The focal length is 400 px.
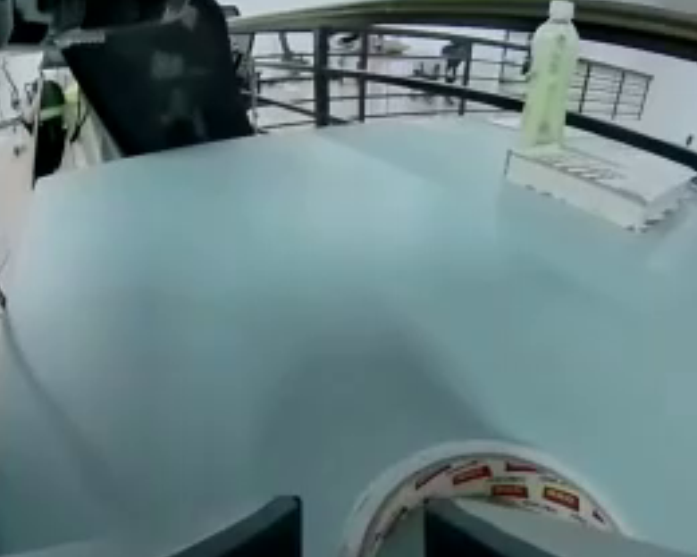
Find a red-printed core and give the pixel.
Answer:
(505, 480)

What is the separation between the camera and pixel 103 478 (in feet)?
0.49

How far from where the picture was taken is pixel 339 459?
0.16 metres

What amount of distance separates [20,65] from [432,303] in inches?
277.18

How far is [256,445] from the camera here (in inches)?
6.62

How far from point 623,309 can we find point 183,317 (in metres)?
0.30

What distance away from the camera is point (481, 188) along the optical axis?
440 mm

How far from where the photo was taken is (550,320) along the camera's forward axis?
24.4cm

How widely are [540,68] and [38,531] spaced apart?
25.48 inches

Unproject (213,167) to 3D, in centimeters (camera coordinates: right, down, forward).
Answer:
(-17.3, -14.2, 49.8)

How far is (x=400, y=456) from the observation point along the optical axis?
16.4 centimetres

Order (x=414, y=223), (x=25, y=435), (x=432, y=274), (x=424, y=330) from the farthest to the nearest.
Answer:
(x=414, y=223)
(x=432, y=274)
(x=424, y=330)
(x=25, y=435)

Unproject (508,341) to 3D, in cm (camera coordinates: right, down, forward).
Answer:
(9.4, 3.7, 22.6)

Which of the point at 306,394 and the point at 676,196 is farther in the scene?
the point at 676,196

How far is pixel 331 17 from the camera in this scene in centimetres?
133.8

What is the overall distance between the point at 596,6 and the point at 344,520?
34.90 inches

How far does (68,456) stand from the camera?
155mm

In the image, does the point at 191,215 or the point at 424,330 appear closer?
the point at 424,330
